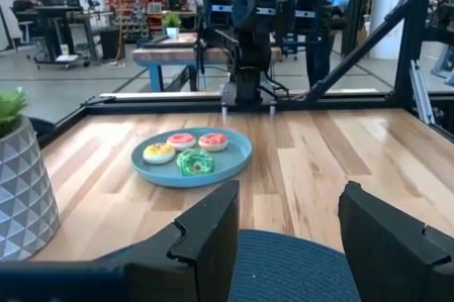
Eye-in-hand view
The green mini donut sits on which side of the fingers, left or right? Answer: To center on the green mini donut, the arm must translate left.
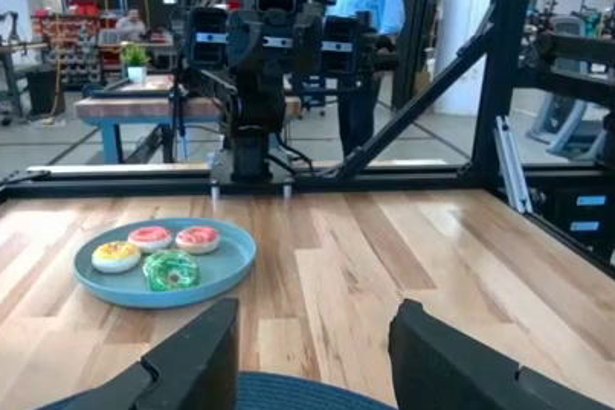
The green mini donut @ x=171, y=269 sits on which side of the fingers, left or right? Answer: To center on the green mini donut @ x=171, y=269, the arm must translate left.
